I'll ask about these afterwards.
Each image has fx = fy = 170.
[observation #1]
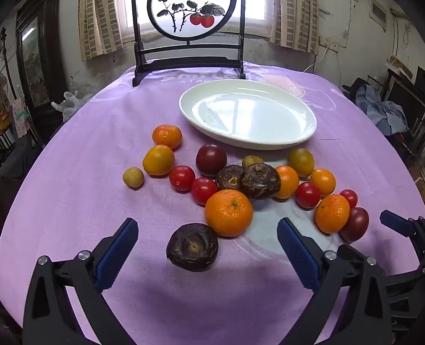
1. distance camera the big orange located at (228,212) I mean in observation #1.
141 mm
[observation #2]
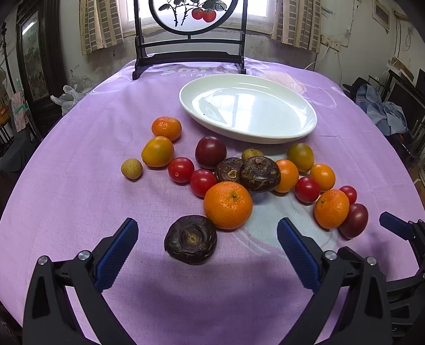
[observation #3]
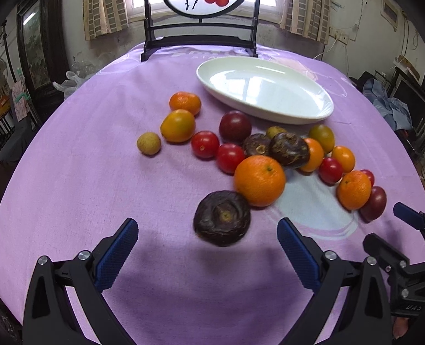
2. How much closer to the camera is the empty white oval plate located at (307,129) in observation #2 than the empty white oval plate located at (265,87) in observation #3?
51 mm
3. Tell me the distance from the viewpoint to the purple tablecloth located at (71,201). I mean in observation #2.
166 mm
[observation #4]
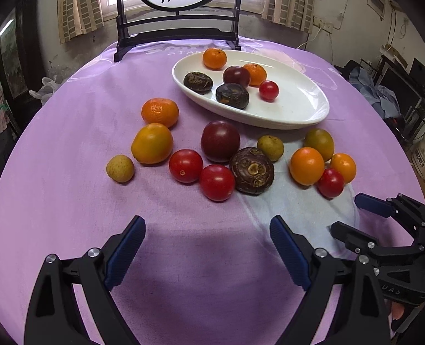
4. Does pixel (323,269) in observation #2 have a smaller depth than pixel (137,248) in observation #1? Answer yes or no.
Yes
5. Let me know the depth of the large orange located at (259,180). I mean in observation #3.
128 mm
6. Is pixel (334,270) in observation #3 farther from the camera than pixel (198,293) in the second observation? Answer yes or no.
No
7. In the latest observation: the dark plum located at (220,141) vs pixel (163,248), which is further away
The dark plum located at (220,141)
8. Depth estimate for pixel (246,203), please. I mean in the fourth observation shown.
145 mm
